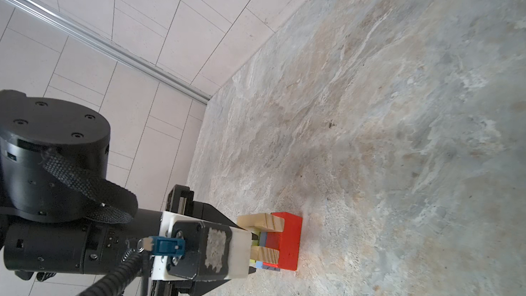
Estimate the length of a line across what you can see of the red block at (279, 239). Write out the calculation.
Physical size ≈ 4.0 cm
Edge pixels: (266, 238), (299, 242)
Size in pixels = sqrt((299 - 266)^2 + (242 - 238)^2) = 33 px
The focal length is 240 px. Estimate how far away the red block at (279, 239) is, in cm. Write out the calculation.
Distance from the camera = focal length * physical size / size in pixels = 240 * 4.0 / 33 = 29.1 cm
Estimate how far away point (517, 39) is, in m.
0.169
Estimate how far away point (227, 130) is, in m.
0.603
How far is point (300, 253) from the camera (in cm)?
28.2
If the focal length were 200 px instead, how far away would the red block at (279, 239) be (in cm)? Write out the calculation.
Distance from the camera = focal length * physical size / size in pixels = 200 * 4.0 / 33 = 24.2 cm
